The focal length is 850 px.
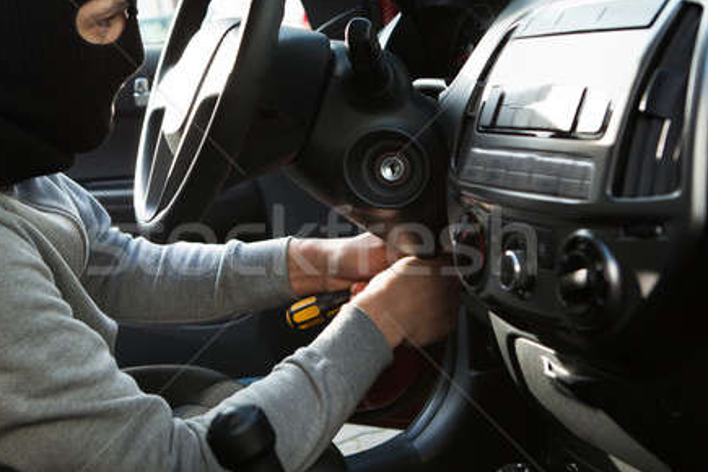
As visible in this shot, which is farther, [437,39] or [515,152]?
[437,39]

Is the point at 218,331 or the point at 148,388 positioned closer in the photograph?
the point at 148,388

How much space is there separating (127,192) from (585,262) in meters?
1.67

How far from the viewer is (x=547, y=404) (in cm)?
109

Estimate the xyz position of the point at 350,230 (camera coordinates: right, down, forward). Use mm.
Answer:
(-7, -12, 1856)

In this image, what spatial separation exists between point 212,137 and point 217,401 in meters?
0.39

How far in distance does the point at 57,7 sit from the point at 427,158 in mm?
454

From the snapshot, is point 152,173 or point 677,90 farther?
point 152,173

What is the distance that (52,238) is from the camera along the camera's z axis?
0.93 m

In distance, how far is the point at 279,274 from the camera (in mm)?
1278

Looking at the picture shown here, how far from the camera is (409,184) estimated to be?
104cm

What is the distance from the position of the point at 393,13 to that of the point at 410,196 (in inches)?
39.8

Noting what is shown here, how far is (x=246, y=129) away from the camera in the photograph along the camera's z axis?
90cm

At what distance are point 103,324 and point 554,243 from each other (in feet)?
1.74

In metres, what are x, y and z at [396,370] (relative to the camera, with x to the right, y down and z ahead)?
(0.08, 0.27, 1.69)

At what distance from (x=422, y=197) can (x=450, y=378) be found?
46 cm

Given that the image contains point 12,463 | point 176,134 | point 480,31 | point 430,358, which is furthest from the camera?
point 430,358

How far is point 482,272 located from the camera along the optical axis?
3.17ft

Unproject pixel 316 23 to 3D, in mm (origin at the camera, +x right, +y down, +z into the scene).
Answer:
(-91, -512, 2061)

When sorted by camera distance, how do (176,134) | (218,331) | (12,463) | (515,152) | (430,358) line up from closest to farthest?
(12,463) < (515,152) < (176,134) < (430,358) < (218,331)

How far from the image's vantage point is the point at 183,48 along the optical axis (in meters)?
1.20

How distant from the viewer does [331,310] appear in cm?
157

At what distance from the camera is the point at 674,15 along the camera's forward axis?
0.79 metres
